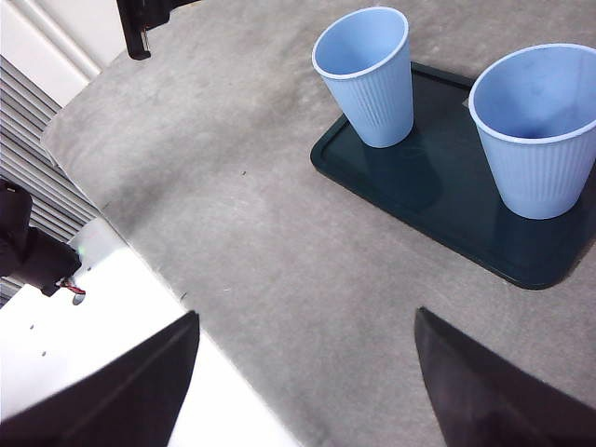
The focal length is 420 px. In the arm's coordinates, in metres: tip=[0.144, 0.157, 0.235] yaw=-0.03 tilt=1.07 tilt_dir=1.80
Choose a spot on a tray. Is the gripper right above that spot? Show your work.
Tray: at (438, 196)
Going straight down, the gripper lands at: (442, 445)
Gap right in the image ≈ 0.036 m
Gap up in the image ≈ 0.194 m
Image right, in the arm's axes = (cos(yaw), sin(yaw)) = (cos(-0.03), sin(-0.03)) = (1.000, -0.030)
Image up, in the arm's axes = (-sin(yaw), cos(yaw)) = (0.030, 1.000)
Move = gap right × image right + gap up × image up = 0.036 × (1.000, -0.030) + 0.194 × (0.030, 1.000) = (0.042, 0.193) m
New position = tip + move = (0.144, 0.157) + (0.042, 0.193) = (0.186, 0.350) m
Distance to move = √(0.042² + 0.193²) = 0.198 m
Lined up (within 0.02 m)? 0.198 ≥ 0.02, so no
